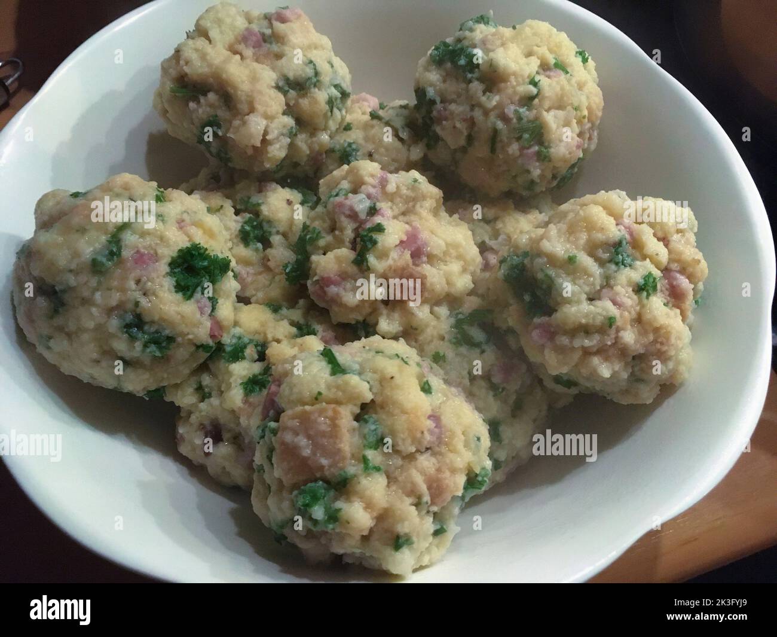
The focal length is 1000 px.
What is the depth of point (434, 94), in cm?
31.2
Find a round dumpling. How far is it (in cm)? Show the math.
Pixel: (366, 455)
Edge pixels: (268, 392), (457, 511)
Size in the image = √((457 - 268)² + (511 - 392)²) = 223 px
Real size ≈ 5.7 cm
Depth = focal length · real size / size in the image = 1000 · 5.7 / 223 = 25.6 cm
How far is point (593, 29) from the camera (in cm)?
32.9
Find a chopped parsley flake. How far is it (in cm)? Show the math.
Pixel: (527, 285)
Edge pixels: (505, 256), (548, 314)
Size in the image = √((548 - 505)² + (314 - 256)²) = 72 px
Real size ≈ 2.1 cm
Depth = focal length · real size / size in the image = 1000 · 2.1 / 72 = 29.2 cm
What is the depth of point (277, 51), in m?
0.308
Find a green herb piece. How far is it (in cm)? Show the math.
Pixel: (196, 269)
Edge pixels: (170, 277), (228, 258)
Size in the image = √((228 - 170)² + (277 - 258)²) = 61 px
Real size ≈ 1.7 cm
Depth = focal length · real size / size in the image = 1000 · 1.7 / 61 = 27.9 cm
